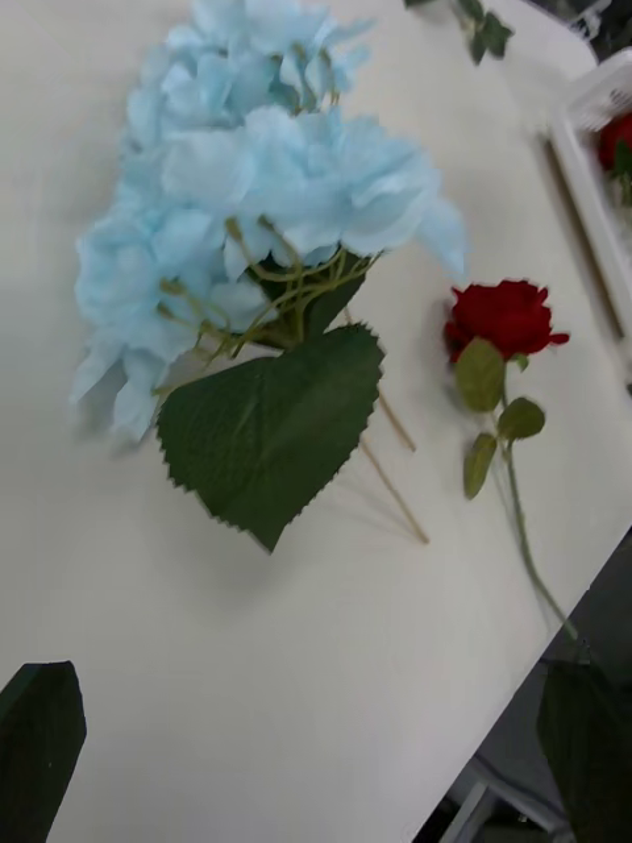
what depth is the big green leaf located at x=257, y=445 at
17.8 centimetres
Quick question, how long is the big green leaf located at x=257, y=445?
8.3 centimetres
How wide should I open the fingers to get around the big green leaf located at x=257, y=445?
5.8 centimetres
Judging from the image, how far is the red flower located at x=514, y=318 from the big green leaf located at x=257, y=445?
27.6 centimetres
